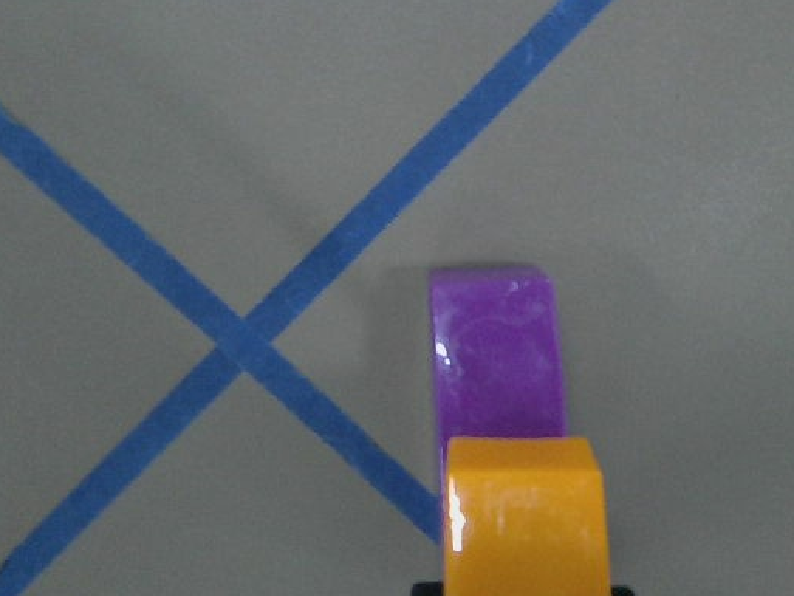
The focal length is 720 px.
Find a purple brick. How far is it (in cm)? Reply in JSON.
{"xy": [497, 355], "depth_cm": 16.7}
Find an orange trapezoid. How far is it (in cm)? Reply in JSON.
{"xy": [527, 519], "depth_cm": 13.5}
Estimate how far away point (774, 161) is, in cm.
19.6
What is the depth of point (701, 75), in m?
0.192
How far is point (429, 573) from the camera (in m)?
0.203
